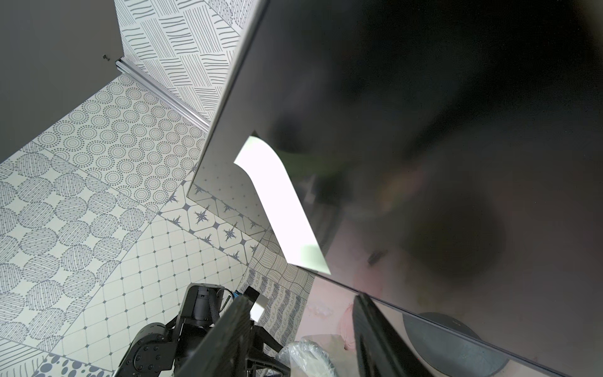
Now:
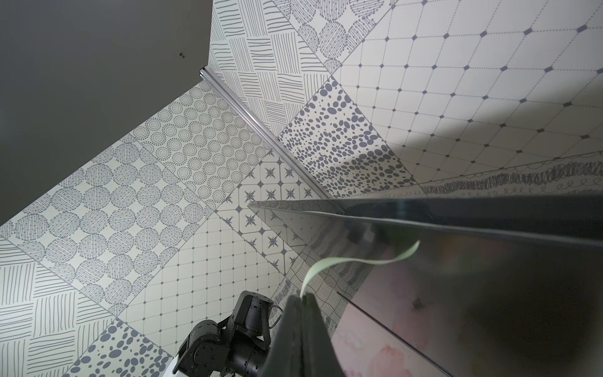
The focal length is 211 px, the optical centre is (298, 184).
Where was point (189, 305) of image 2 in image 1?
[143, 318]
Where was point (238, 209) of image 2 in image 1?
[186, 207]
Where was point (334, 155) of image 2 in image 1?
hidden
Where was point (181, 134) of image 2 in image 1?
[103, 136]
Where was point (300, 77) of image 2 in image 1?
[224, 55]
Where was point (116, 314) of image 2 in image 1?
[49, 350]
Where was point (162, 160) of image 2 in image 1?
[83, 167]
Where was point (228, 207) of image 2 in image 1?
[174, 207]
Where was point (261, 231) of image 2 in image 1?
[215, 225]
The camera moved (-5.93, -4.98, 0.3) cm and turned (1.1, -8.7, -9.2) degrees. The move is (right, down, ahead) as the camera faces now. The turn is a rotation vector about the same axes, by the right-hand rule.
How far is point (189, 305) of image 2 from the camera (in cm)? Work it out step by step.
Same point in image 1: (143, 318)
Lens distortion: small, but non-square pixels can throw off triangulation
Estimated depth ≈ 63.9 cm
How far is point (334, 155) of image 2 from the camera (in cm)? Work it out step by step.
Same point in image 1: hidden, so can't triangulate
Estimated depth ≈ 68.2 cm
